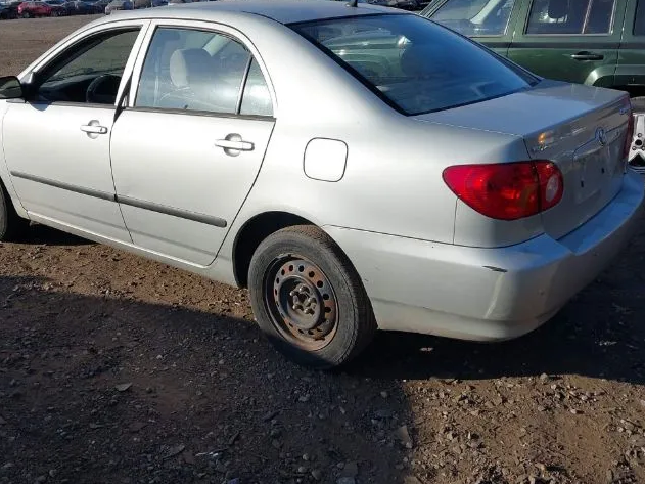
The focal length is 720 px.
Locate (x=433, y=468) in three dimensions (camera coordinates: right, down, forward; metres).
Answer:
(0.43, 0.87, 2.82)

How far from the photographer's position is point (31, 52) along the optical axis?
821 inches

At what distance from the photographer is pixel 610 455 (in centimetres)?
286

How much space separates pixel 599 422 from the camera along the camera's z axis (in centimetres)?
307

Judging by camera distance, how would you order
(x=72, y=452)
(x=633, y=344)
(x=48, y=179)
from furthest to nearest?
(x=48, y=179)
(x=633, y=344)
(x=72, y=452)

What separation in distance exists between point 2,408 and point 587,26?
215 inches

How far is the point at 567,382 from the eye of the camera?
11.0 ft

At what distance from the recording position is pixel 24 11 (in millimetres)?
52081

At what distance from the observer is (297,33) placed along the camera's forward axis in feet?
11.3

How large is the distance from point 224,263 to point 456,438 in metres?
1.43

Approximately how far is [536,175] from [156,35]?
89.3 inches

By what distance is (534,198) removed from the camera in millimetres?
2832

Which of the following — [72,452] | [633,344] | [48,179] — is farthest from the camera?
[48,179]

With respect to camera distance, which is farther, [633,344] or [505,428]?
[633,344]

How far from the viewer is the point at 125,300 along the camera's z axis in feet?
14.1

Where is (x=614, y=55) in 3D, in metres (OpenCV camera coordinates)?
(2.44, -1.55, 6.01)

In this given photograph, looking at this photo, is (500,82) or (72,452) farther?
(500,82)

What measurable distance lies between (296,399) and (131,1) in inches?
1836

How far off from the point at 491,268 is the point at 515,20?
4476 millimetres

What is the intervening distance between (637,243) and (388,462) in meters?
2.89

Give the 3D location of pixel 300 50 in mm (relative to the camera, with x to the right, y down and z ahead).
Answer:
(-106, -897, 3334)

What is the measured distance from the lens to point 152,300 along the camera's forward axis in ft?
14.1

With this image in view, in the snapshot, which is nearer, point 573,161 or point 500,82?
point 573,161
